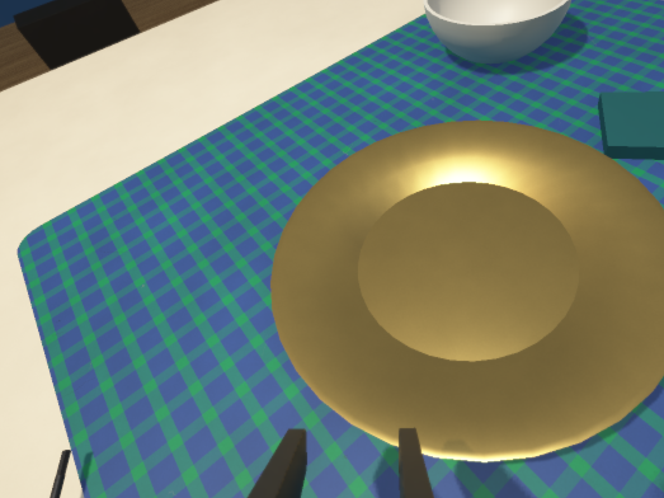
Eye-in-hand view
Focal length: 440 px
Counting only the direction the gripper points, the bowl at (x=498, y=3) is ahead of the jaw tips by 273 mm.
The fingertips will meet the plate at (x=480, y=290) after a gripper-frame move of 57 mm right, 27 mm up and 83 mm forward.
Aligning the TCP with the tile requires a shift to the right.
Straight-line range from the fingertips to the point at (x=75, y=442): 151 mm.
